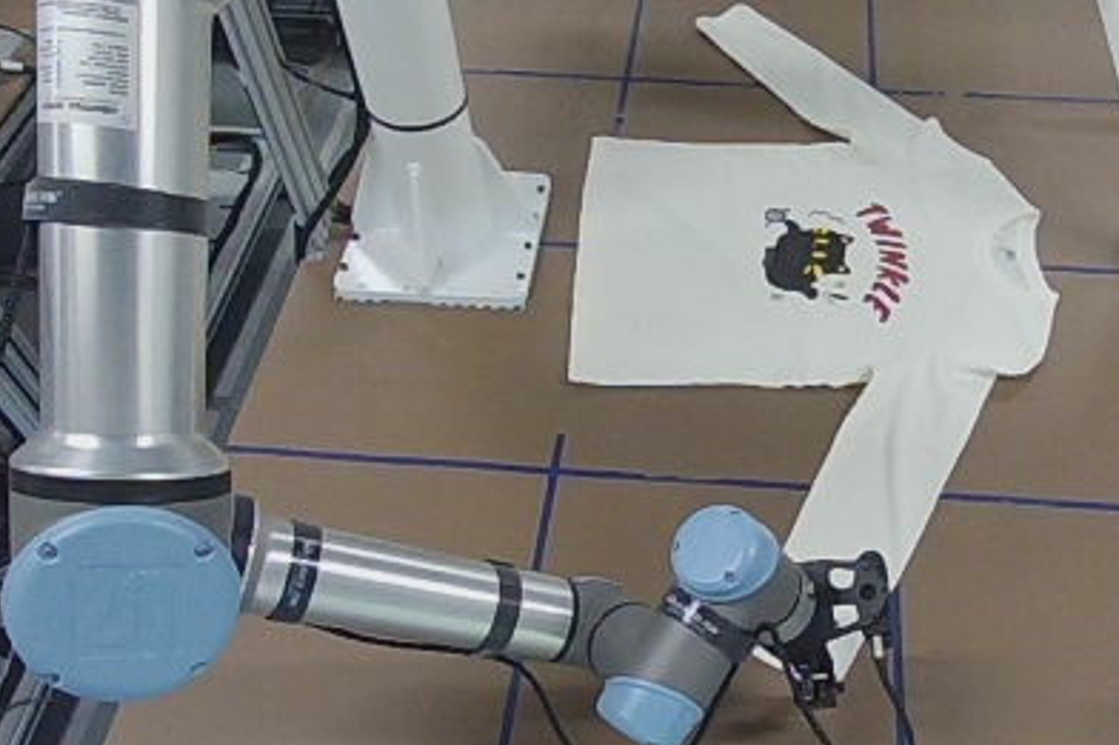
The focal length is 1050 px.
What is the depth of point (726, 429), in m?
1.29
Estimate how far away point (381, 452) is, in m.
1.27
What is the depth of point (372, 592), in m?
0.80
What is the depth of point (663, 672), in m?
0.81
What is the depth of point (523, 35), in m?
1.78
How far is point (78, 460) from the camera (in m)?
0.57
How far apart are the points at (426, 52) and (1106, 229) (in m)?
0.95
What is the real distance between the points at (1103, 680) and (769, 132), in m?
0.98
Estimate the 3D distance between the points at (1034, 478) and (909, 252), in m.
0.40
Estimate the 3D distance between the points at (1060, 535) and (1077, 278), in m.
0.43
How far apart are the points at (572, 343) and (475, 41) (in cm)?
73.2
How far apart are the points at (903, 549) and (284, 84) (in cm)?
94.1
